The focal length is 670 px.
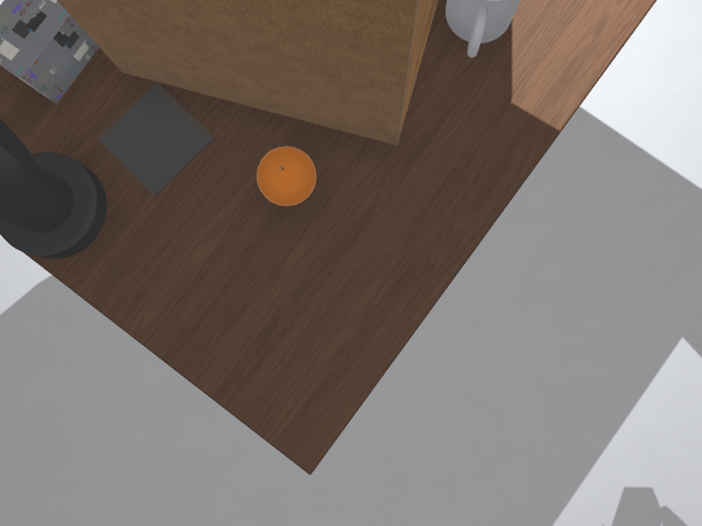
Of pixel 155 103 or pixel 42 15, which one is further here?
pixel 155 103

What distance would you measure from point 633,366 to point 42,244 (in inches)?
48.39

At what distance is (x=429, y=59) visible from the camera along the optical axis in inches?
29.43

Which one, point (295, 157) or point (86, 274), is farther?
point (86, 274)

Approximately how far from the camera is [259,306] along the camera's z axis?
71.9 centimetres

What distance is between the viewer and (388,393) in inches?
57.76

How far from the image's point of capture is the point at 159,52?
0.655 meters

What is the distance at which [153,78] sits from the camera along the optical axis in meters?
0.745

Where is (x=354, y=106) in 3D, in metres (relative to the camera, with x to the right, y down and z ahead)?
(0.004, -0.152, 0.653)

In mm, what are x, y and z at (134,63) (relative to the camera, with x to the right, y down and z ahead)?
(-229, -212, 710)

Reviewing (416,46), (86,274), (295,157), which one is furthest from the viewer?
(86,274)

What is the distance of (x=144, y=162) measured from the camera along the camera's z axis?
0.739 meters

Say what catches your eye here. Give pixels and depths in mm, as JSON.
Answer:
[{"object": "mug", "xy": [480, 13], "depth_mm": 667}, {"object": "tile", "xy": [156, 138], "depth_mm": 742}]

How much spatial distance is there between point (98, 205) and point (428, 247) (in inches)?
13.90

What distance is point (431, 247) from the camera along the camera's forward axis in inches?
28.42

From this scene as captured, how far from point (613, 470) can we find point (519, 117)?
39.19 inches

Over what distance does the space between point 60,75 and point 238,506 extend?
102.6 cm

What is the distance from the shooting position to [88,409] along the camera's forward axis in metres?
1.482
